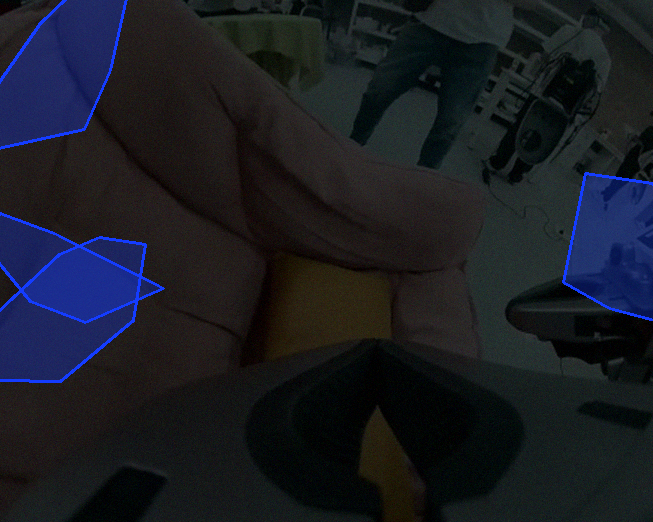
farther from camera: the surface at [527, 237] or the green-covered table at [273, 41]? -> the surface at [527, 237]
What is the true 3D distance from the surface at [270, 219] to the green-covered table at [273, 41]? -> ~878 mm
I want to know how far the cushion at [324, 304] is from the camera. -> ~280 mm
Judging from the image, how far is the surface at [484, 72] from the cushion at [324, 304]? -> ~1029 mm
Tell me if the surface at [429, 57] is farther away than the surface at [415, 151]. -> nope
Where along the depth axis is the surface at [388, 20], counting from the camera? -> ~2063 mm
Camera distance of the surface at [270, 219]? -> ~314 mm
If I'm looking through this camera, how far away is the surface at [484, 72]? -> ~557 mm
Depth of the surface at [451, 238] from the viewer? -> ~318 mm
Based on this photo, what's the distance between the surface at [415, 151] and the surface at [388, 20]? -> ~2657 mm
